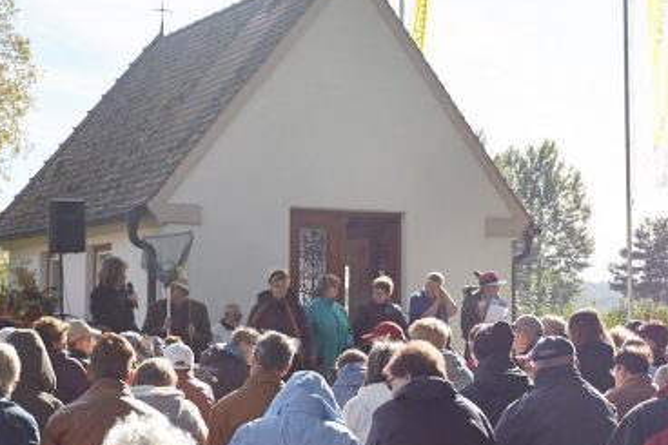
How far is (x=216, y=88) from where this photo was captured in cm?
2412

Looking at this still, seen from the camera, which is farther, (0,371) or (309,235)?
(309,235)

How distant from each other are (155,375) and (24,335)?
3.17 feet

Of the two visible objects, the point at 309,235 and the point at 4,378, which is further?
the point at 309,235

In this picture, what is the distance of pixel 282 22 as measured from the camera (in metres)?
23.8

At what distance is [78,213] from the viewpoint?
19417mm

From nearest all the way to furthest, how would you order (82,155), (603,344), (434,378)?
(434,378) < (603,344) < (82,155)

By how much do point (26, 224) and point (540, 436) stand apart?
22827mm

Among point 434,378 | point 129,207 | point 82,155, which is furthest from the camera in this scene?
point 82,155

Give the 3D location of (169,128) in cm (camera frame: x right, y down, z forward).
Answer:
(-258, -148, 2467)

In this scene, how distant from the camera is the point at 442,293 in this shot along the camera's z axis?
728 inches

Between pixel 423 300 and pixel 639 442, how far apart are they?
1177 cm

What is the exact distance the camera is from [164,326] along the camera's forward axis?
714 inches

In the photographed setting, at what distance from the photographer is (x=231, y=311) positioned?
18645 mm

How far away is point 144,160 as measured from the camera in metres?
24.3

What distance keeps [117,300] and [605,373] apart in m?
7.38

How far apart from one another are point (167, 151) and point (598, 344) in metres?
13.4

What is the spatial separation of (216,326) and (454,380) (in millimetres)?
10973

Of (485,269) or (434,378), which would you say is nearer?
(434,378)

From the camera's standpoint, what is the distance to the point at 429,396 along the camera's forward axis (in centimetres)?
777

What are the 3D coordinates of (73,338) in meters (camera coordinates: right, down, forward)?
(-2.01, 0.90, 12.22)

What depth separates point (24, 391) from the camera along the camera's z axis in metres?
9.33

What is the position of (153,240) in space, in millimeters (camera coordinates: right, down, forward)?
(-2427, 242, 21174)
